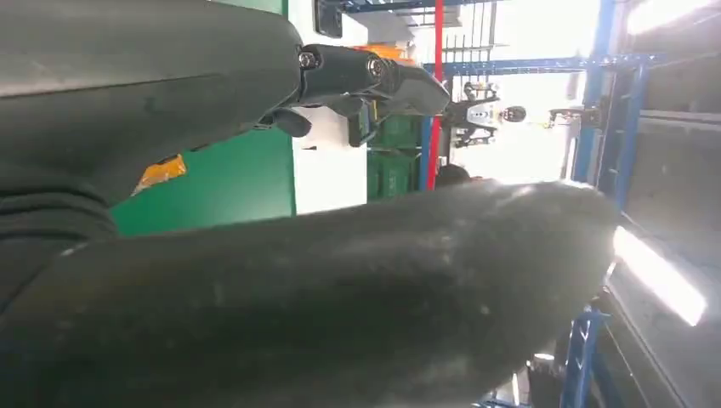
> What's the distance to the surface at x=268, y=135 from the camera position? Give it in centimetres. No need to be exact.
76 centimetres.
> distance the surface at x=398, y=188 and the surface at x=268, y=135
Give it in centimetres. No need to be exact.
189 centimetres.
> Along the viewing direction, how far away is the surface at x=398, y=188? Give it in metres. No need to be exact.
2.59 metres.
